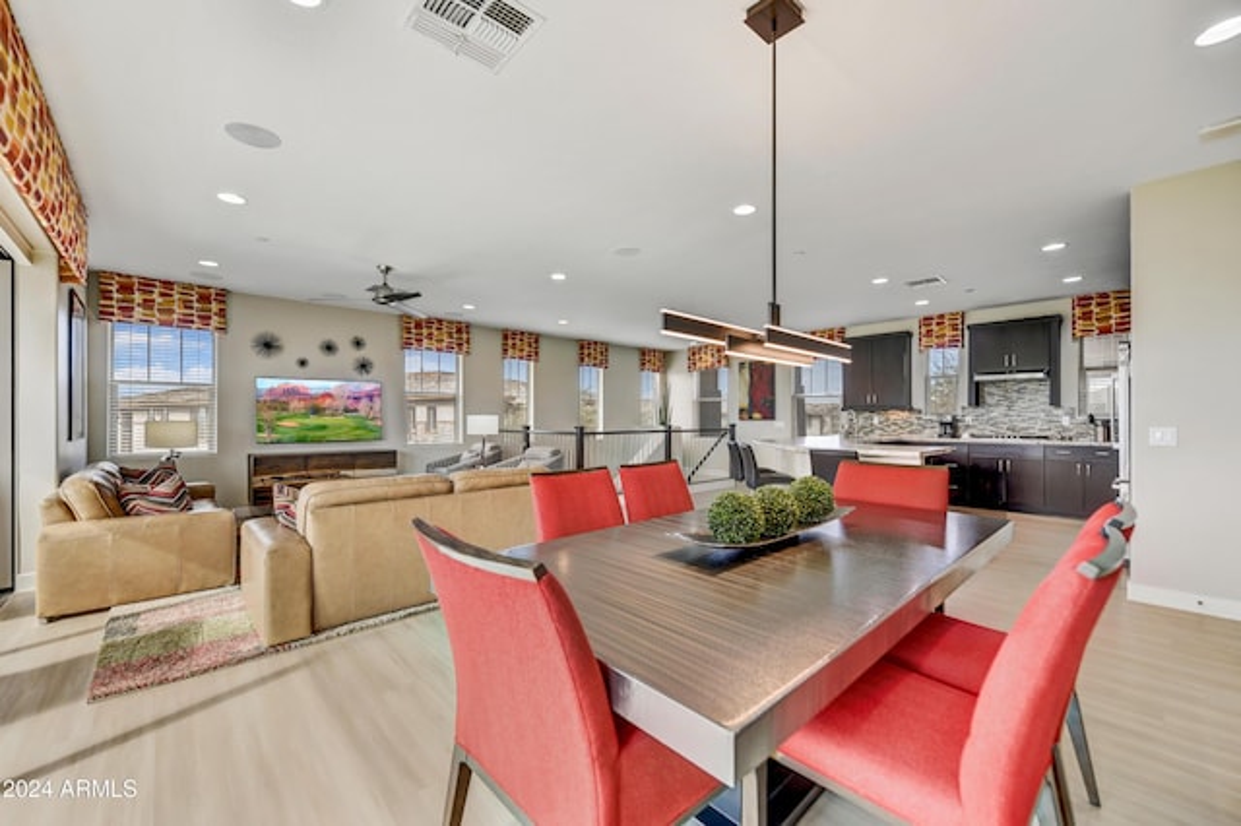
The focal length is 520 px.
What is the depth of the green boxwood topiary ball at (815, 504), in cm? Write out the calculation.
Edges: (807, 476), (819, 521)
Real span ≈ 18.9 cm
Apparent span = sqrt((819 - 807)^2 + (521 - 476)^2) = 47 px
Distance = focal length * real span / apparent span = 520 * 18.9 / 47 = 209.1 cm
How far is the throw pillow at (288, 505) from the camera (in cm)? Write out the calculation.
Edges: (288, 482), (281, 525)
Real span ≈ 27.4 cm
Apparent span = sqrt((288 - 281)^2 + (525 - 482)^2) = 44 px
Distance = focal length * real span / apparent span = 520 * 27.4 / 44 = 323.8 cm
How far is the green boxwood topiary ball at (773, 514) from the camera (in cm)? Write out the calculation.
Edges: (772, 484), (782, 536)
Real span ≈ 18.4 cm
Apparent span = sqrt((782 - 772)^2 + (536 - 484)^2) = 53 px
Distance = focal length * real span / apparent span = 520 * 18.4 / 53 = 180.5 cm
